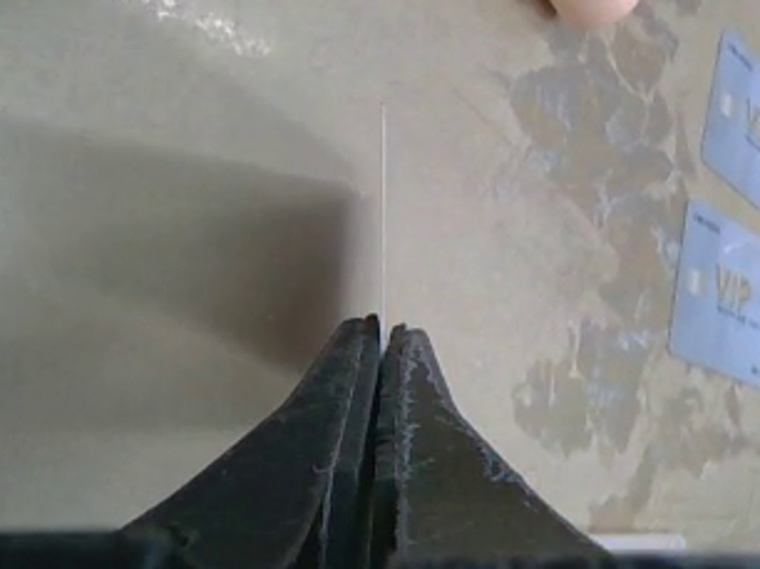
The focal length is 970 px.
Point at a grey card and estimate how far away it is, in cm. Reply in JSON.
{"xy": [736, 279], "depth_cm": 34.9}
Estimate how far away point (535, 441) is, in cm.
26.6
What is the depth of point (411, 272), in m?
0.236
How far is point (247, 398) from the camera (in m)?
0.201
